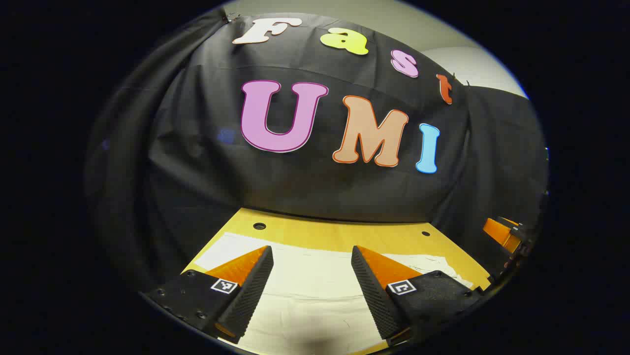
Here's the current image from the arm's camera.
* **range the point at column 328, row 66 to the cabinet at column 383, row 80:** not in the image
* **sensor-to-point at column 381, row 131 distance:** 51.5 centimeters
